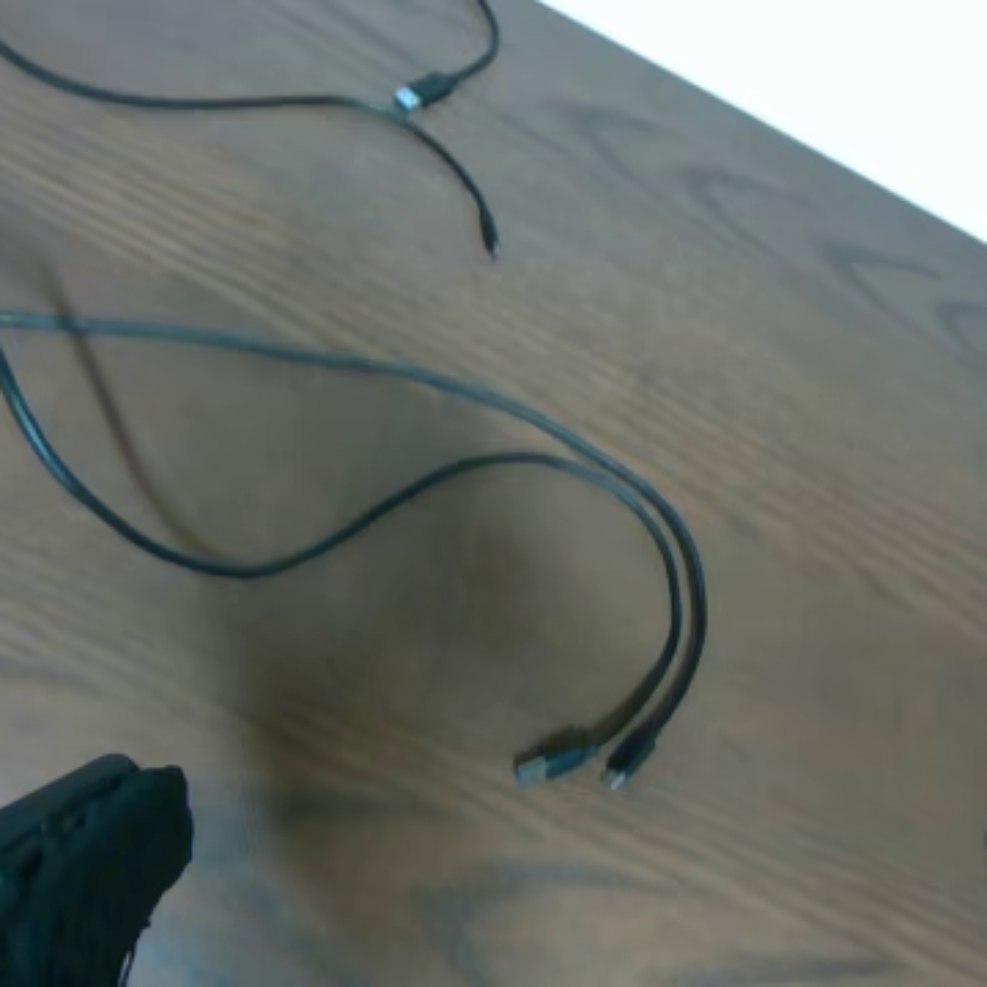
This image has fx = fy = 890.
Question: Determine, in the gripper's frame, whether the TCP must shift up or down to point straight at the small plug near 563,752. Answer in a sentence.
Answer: To aim directly at the small plug near 563,752, the end effector must shift, in its own frame, down.

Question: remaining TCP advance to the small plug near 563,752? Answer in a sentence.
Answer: Projected onto the approach axis, the distance from the fingertips to the small plug near 563,752 comes to 22.2 cm.

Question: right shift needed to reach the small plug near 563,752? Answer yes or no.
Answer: No

